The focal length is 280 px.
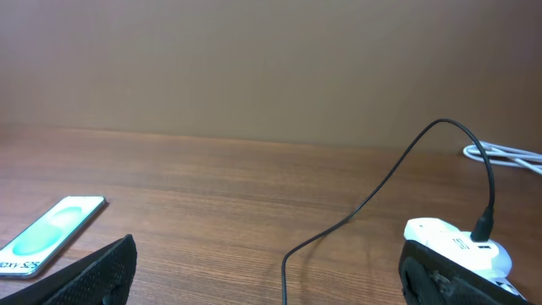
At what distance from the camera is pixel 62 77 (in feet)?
2.166

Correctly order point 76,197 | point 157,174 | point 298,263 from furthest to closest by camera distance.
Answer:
point 157,174 → point 76,197 → point 298,263

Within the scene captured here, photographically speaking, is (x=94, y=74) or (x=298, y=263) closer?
(x=298, y=263)

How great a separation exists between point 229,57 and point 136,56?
8.47 inches

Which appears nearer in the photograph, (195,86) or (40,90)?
(195,86)

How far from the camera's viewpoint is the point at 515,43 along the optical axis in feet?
1.579

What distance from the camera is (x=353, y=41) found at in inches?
20.56

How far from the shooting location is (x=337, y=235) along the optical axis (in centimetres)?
35.8

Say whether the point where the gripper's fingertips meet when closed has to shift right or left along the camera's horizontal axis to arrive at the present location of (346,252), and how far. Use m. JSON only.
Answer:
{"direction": "right", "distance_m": 0.096}

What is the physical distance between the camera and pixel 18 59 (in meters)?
0.659

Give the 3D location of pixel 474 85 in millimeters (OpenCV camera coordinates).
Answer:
(395, -128, 520)

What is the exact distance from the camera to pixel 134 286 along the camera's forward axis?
290mm

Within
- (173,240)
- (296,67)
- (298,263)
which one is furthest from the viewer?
(296,67)

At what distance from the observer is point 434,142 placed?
58.0cm

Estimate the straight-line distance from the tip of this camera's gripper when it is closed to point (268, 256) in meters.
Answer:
0.249

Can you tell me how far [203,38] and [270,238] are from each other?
1.407 ft

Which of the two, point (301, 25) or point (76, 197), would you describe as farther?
point (301, 25)

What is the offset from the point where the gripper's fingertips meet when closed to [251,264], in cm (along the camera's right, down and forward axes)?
(-2.0, 9.5, 22.1)

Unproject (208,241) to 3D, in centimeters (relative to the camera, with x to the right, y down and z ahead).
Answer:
(-7.6, 11.4, 35.1)

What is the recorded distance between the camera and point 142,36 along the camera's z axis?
23.07 inches

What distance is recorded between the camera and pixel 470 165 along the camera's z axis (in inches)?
20.77

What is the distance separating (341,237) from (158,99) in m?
0.512

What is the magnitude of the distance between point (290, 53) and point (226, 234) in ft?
1.225

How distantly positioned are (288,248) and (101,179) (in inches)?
14.26

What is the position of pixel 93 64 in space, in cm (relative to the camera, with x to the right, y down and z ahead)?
(-40.6, -20.2, 63.2)

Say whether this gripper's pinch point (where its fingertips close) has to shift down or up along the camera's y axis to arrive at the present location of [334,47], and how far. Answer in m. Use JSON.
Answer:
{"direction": "up", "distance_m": 0.237}

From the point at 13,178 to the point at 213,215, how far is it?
392 mm
